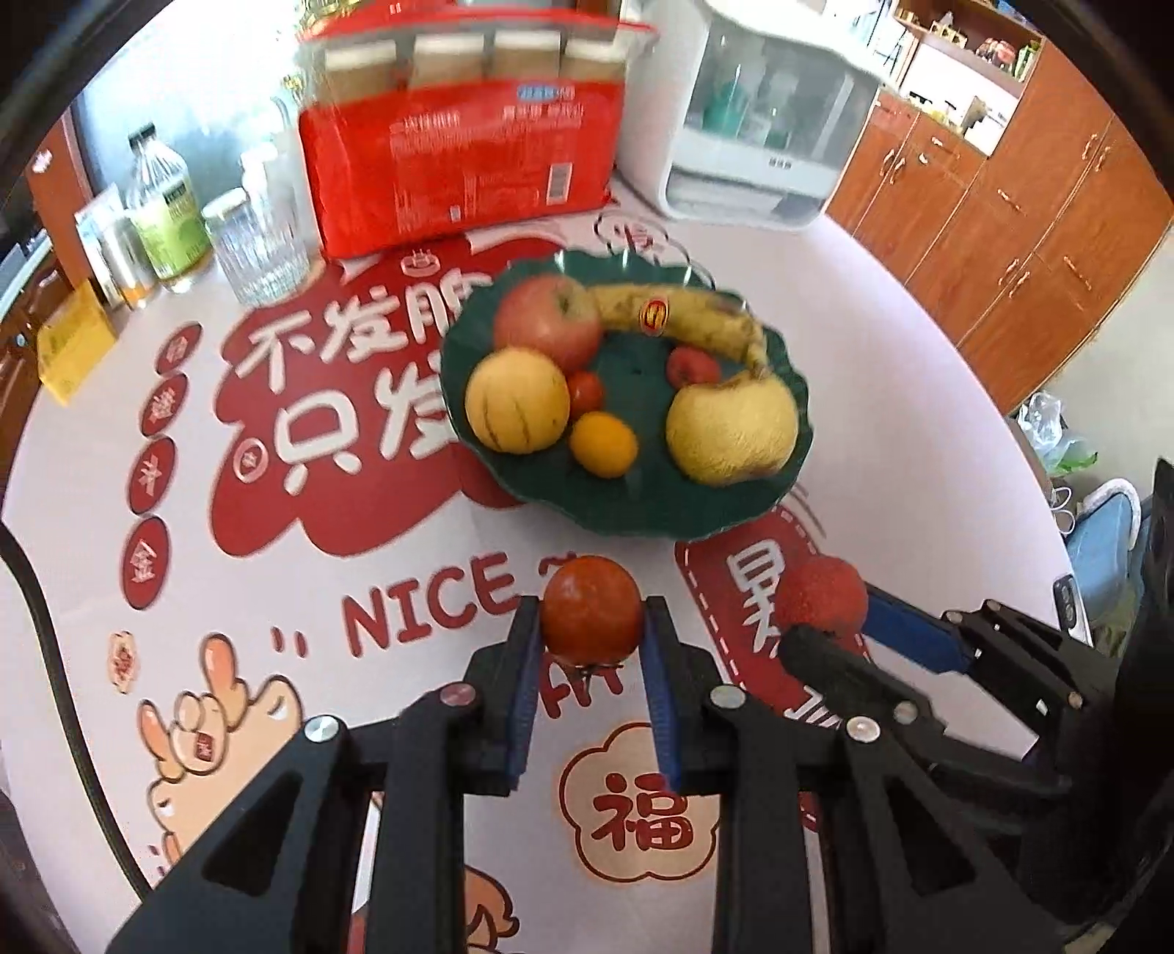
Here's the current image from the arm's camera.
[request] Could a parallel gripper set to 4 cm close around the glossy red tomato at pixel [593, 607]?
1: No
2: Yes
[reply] 2
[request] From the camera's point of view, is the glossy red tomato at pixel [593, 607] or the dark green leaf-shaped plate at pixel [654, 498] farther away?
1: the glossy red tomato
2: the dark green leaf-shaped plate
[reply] 2
